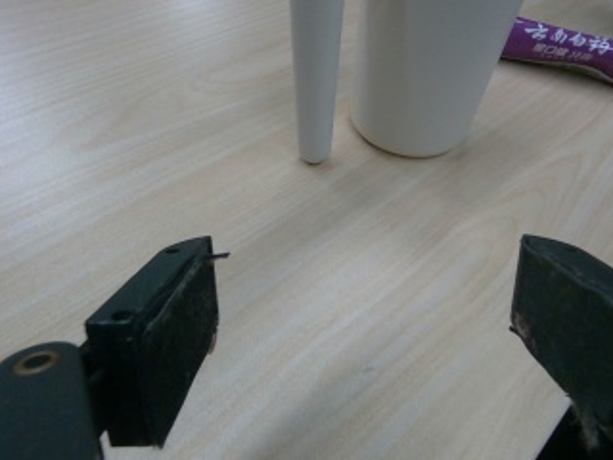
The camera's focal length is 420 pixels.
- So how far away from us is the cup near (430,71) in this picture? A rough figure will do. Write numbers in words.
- seven inches
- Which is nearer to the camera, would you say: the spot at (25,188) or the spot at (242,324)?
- the spot at (242,324)
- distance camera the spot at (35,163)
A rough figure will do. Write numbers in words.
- nine inches
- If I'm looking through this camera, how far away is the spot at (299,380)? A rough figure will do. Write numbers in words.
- six inches
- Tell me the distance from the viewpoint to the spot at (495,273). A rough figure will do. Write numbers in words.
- seven inches
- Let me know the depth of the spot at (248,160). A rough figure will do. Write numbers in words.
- nine inches
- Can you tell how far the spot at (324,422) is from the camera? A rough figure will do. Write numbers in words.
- five inches
